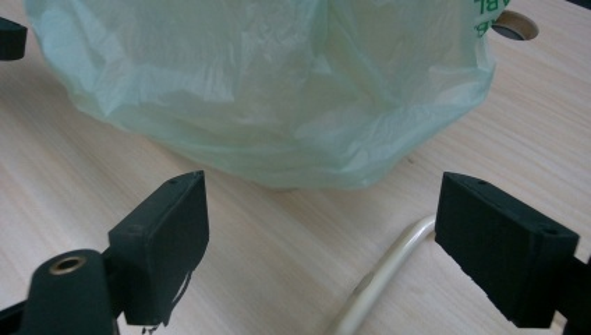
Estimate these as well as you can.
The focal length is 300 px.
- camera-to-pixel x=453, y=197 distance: 0.089 meters
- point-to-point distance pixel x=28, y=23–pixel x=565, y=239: 0.406 meters
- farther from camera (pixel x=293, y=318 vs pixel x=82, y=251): Pixel x=293, y=318
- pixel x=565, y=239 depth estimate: 0.062 meters
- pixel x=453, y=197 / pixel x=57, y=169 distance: 0.242 meters
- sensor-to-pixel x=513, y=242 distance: 0.068 meters
